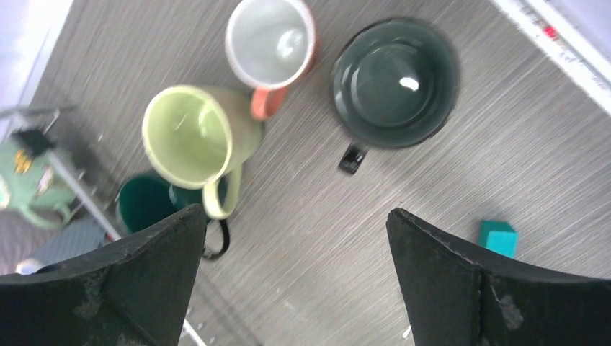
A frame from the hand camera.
### Assuming the axes x right, y up, z backward, what is the location of the pale green cup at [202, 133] in meters relative to the camera?
(-0.113, 0.049, -0.355)

### How far and in which direction is the pale green mug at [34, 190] from the gripper's fingertips? Give it as x, y, z in meters using camera axes x right, y up, z backward.
(-0.290, 0.003, -0.189)

